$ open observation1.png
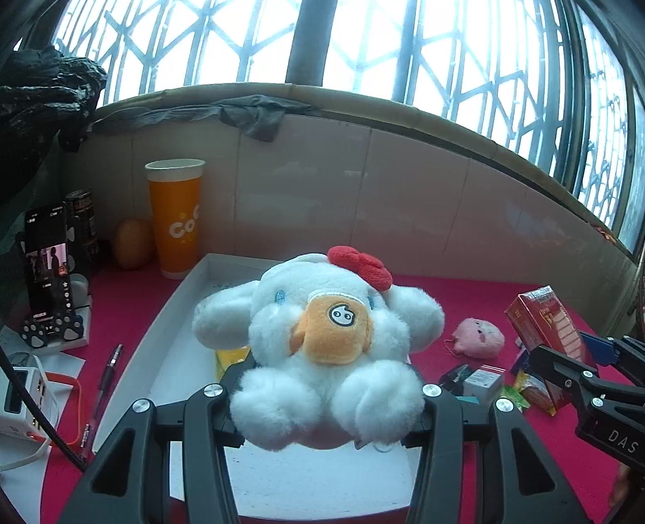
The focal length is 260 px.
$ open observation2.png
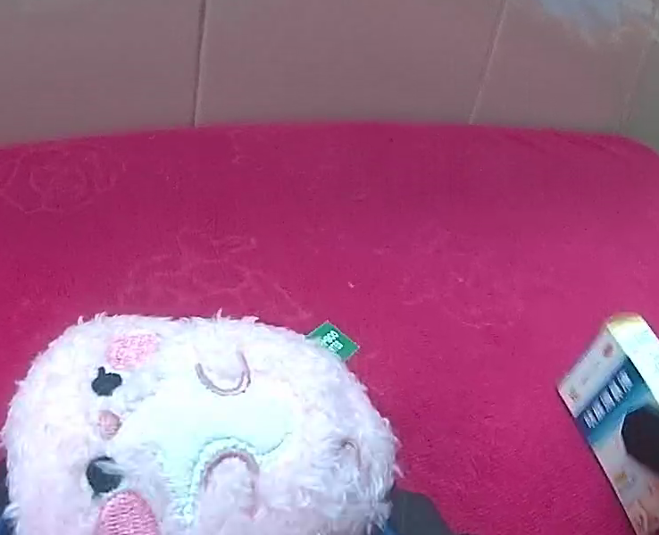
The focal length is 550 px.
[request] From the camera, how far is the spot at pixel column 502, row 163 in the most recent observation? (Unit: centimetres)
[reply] About 33.0cm.
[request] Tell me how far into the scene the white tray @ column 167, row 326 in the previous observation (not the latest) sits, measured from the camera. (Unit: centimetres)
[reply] It's roughly 23.2cm from the lens.
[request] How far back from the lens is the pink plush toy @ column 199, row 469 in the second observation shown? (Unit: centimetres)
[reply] 7.5cm or so.
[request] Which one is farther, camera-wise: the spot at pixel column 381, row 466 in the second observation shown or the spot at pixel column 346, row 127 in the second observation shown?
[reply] the spot at pixel column 346, row 127 in the second observation shown
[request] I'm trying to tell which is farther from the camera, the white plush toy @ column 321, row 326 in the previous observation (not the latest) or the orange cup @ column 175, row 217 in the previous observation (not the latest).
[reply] It's the orange cup.
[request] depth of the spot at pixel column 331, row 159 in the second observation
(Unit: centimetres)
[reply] It's roughly 27.8cm from the lens.
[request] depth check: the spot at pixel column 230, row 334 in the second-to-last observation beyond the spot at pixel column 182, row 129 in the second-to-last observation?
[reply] no
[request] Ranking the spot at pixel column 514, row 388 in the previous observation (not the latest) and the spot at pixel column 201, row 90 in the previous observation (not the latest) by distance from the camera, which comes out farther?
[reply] The more distant is the spot at pixel column 201, row 90 in the previous observation (not the latest).
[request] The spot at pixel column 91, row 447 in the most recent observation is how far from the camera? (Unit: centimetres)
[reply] Somewhere near 7.3cm.
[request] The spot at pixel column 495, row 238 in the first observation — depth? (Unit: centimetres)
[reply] Its depth is about 46.9cm.
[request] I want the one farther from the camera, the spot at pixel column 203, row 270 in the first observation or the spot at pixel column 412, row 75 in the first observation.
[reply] Probably the spot at pixel column 412, row 75 in the first observation.
